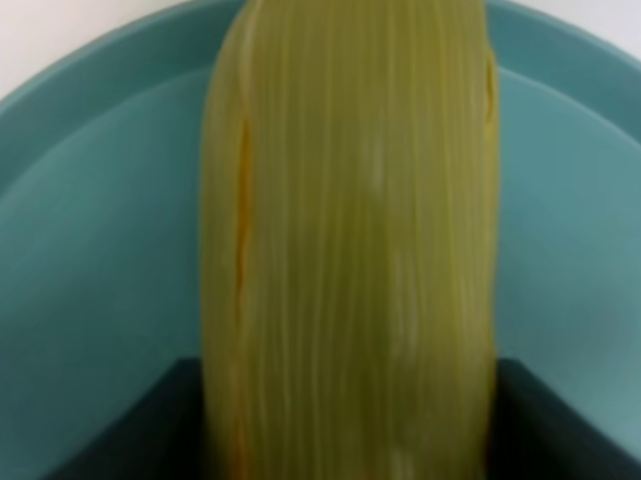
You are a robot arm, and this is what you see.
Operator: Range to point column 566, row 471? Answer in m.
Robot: 0.091
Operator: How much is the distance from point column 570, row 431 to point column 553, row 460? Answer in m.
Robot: 0.005
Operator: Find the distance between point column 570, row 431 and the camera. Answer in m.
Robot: 0.097
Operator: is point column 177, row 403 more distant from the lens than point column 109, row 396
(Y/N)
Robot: N
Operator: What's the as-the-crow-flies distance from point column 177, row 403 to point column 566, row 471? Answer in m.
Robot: 0.057
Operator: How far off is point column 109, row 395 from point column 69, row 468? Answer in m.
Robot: 0.064
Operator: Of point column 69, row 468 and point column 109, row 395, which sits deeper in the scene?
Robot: point column 109, row 395
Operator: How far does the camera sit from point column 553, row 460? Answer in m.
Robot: 0.095
